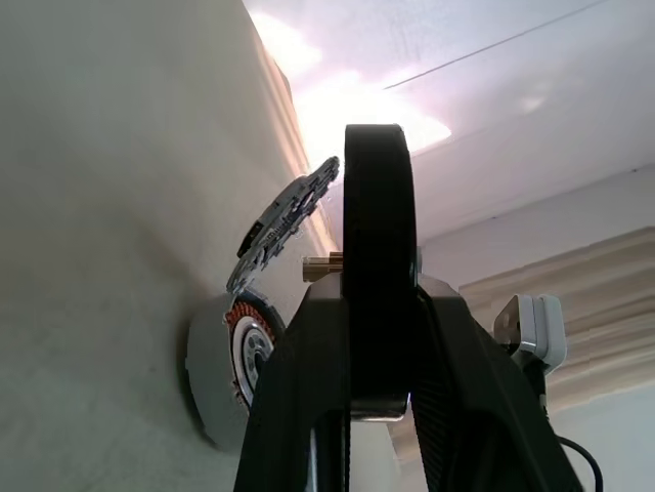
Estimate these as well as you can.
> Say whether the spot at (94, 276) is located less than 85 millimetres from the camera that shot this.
No
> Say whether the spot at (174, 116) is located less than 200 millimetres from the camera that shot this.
No
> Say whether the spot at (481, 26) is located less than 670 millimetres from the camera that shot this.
No
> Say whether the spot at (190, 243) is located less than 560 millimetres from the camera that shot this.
Yes
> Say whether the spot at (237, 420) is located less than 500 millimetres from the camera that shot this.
Yes
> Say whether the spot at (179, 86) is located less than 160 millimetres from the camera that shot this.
No
